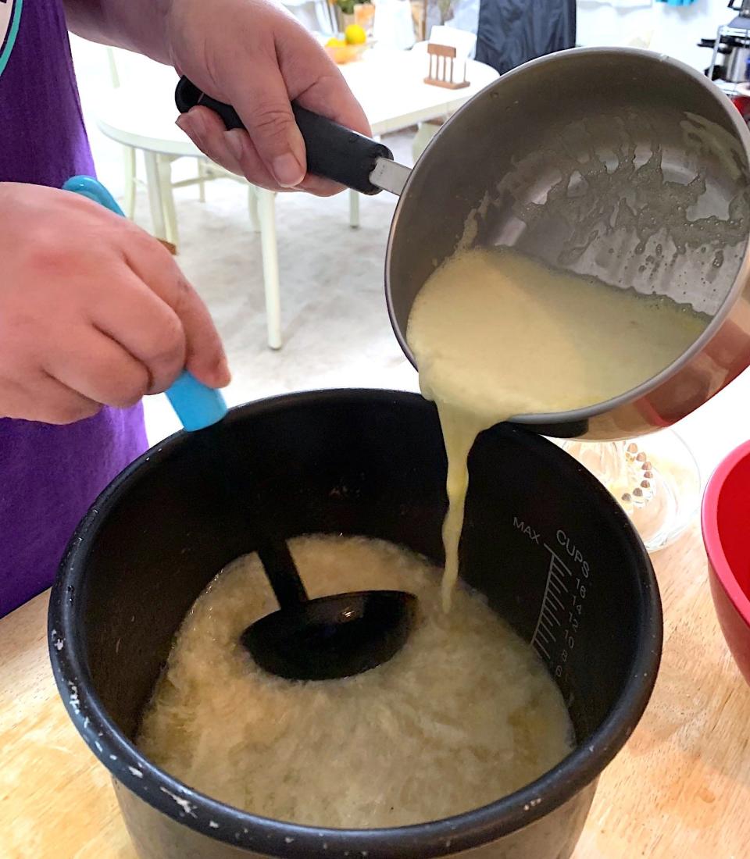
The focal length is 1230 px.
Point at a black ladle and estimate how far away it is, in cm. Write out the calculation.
Location: (299, 616)
Endpoints: (196, 433), (361, 670)
Size in the image = √((361 - 196)² + (670 - 433)²) = 289 px
Real size ≈ 13.4 cm
Depth = focal length · real size / size in the image = 1230 · 13.4 / 289 = 57.0 cm
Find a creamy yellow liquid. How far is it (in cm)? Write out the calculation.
Location: (527, 351)
Endpoints: (424, 395), (664, 297)
Size in the image = √((664 - 424)² + (395 - 297)²) = 259 px
Real size ≈ 11.3 cm
Depth = focal length · real size / size in the image = 1230 · 11.3 / 259 = 53.7 cm
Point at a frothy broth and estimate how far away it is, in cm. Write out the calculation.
Location: (361, 721)
Endpoints: (155, 696), (567, 714)
Size in the image = √((567 - 155)² + (714 - 696)²) = 412 px
Real size ≈ 18.2 cm
Depth = focal length · real size / size in the image = 1230 · 18.2 / 412 = 54.3 cm
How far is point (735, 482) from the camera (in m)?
0.569
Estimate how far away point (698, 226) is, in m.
0.514
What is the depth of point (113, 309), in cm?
45.0
